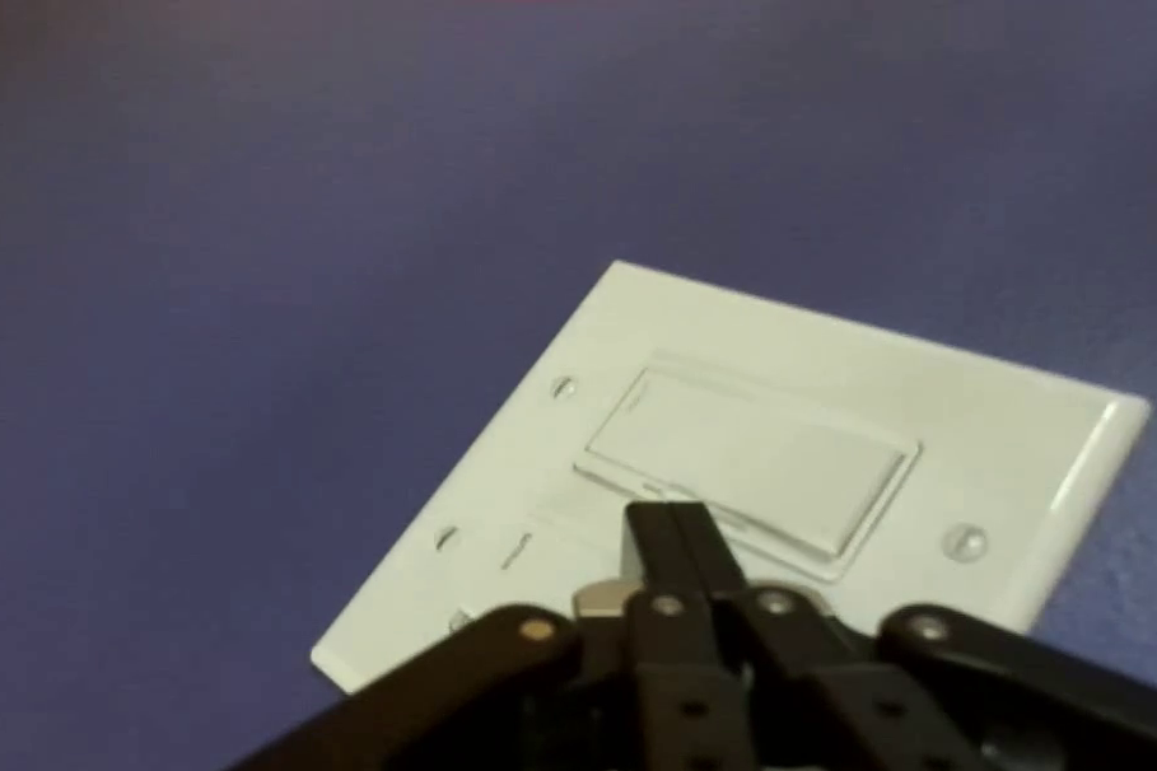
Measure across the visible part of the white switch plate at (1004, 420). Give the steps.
True size ≈ 14.2 cm
Edge pixels: (444, 480), (1148, 417)
Apparent size = √((1148 − 444)² + (480 − 417)²) = 707 px
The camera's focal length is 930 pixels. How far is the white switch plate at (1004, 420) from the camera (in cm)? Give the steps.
Depth = focal length × true size ÷ apparent size = 930 × 14.2 ÷ 707 = 18.7 cm
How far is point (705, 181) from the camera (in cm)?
24.9
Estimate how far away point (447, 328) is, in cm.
26.1
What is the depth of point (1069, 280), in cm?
18.6
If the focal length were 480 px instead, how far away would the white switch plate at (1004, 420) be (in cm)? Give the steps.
Depth = focal length × true size ÷ apparent size = 480 × 14.2 ÷ 707 = 9.6 cm
